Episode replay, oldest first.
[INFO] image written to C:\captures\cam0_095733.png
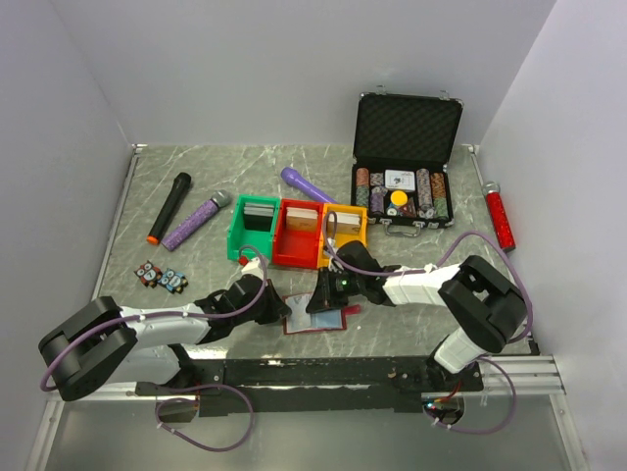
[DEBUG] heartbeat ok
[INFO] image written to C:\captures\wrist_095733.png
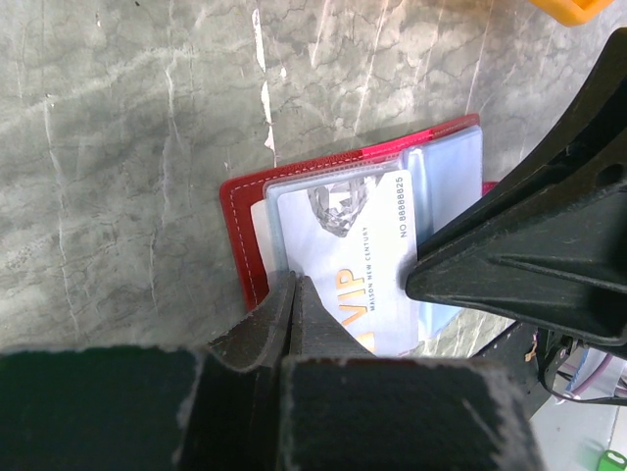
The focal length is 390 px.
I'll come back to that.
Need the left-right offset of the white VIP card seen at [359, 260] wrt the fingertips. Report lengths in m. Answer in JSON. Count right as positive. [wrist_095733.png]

{"right_m": 0.025}

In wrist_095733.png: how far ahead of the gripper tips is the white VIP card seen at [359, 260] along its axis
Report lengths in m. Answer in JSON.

{"answer_m": 0.011}

